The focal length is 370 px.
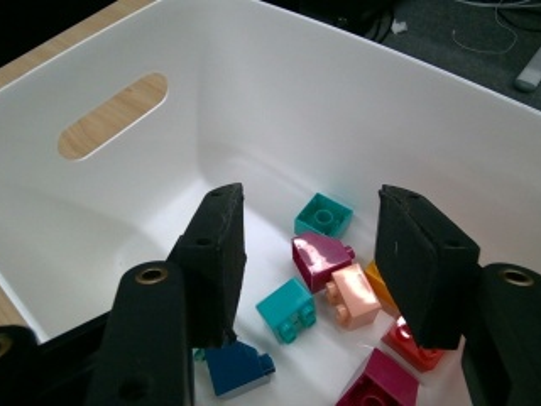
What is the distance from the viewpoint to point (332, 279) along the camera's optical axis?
0.237m

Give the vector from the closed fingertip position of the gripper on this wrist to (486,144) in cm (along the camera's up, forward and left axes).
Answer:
(3.4, 5.8, -9.0)

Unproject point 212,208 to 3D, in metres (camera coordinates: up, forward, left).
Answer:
(-0.001, 0.090, 0.014)

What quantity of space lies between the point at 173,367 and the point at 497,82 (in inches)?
62.36

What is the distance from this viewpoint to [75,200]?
0.798 ft

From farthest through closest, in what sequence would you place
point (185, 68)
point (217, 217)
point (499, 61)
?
point (499, 61) > point (185, 68) > point (217, 217)

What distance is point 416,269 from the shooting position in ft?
0.261

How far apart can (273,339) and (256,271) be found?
0.050 m

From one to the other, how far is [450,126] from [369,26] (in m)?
1.567

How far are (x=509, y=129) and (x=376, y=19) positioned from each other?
1.620 meters

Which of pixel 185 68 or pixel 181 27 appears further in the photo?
pixel 185 68

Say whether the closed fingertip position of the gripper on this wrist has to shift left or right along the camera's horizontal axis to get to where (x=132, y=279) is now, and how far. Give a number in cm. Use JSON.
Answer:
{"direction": "left", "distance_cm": 3.8}

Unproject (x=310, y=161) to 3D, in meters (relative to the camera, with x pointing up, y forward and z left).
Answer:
(0.031, 0.278, -0.030)

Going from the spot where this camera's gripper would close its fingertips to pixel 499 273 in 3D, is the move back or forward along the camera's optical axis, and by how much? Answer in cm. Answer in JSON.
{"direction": "back", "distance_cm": 4.4}

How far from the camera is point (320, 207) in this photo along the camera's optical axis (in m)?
0.280

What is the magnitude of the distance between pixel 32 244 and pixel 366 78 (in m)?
0.202

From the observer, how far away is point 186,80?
263 millimetres

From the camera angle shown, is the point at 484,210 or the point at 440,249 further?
the point at 484,210

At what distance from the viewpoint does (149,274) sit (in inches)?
2.83

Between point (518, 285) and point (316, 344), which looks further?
point (316, 344)

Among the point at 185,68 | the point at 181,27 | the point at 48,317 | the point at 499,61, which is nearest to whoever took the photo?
the point at 48,317

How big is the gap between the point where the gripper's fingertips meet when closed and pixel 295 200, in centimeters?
18.8

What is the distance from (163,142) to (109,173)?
0.046 metres

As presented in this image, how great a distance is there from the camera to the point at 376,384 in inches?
7.99

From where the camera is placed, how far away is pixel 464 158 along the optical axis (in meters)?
0.183

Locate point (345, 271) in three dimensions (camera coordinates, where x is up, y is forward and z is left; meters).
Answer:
(-0.044, 0.234, -0.048)

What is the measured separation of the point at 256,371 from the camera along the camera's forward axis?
21.3cm
